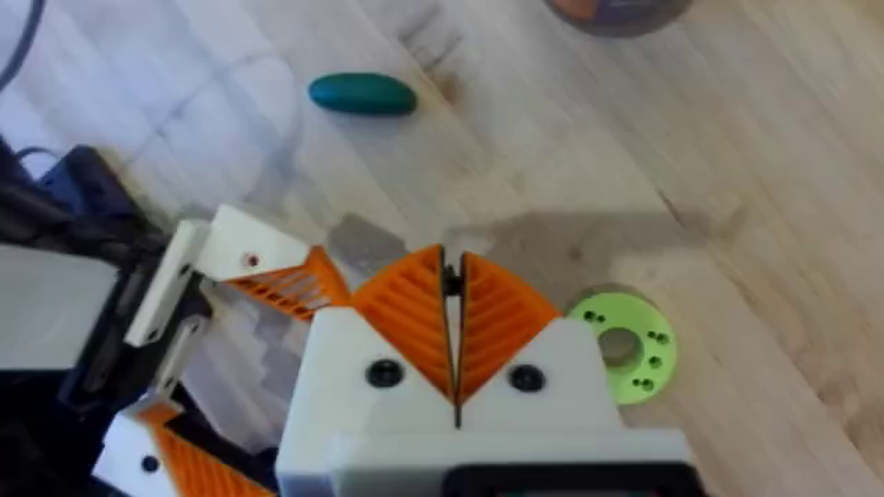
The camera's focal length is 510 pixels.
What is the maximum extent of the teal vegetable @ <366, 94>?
approx. 0.088 m

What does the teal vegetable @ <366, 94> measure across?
approx. 0.032 m

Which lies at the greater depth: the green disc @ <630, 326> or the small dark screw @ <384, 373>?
the green disc

